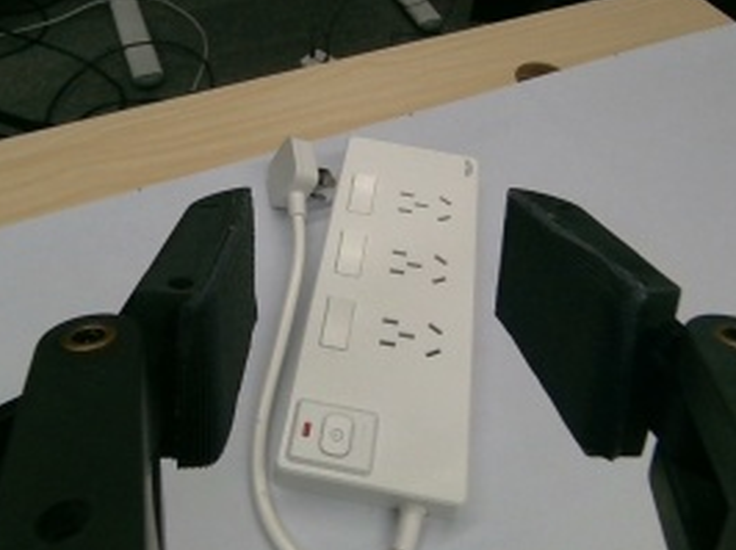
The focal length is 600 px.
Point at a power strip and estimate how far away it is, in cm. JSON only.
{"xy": [388, 316], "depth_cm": 31.1}
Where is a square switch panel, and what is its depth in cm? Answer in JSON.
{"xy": [330, 435], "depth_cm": 27.0}
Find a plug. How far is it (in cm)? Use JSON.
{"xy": [294, 175], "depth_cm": 35.4}
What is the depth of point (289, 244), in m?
0.364
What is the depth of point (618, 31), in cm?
56.5
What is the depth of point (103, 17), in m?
1.532
